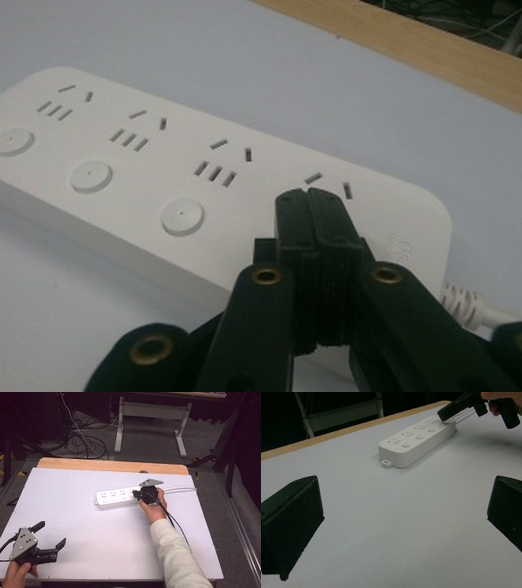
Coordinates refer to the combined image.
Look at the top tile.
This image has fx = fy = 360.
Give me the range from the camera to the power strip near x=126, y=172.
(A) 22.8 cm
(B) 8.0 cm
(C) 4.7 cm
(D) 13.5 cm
D
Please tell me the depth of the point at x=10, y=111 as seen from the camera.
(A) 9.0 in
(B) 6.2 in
B
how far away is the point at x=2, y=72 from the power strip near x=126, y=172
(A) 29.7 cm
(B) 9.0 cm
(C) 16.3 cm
C
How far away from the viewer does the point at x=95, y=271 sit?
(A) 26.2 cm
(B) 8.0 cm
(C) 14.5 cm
C
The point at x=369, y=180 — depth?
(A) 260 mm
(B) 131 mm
B
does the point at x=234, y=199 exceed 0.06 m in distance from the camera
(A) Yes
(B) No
A
